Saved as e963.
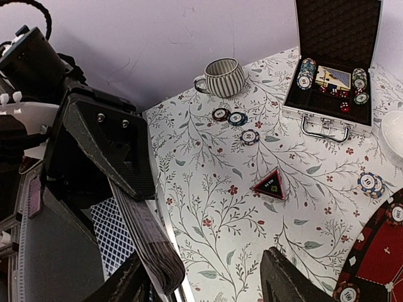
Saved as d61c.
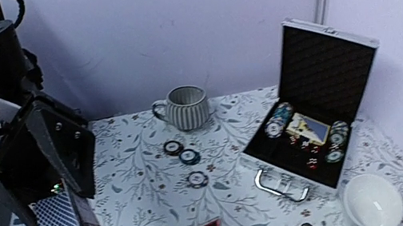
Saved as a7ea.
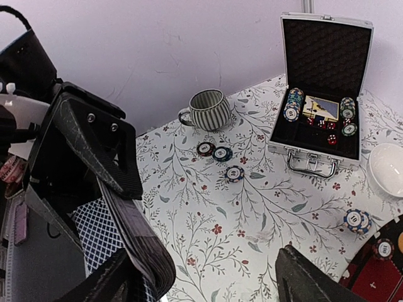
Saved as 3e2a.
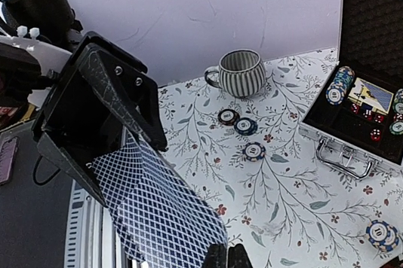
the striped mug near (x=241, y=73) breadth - 10.5 cm
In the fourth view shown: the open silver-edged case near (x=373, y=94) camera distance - 46.8 cm
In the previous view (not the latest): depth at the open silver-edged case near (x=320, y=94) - 48.9 cm
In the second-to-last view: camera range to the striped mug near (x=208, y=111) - 48.8 cm
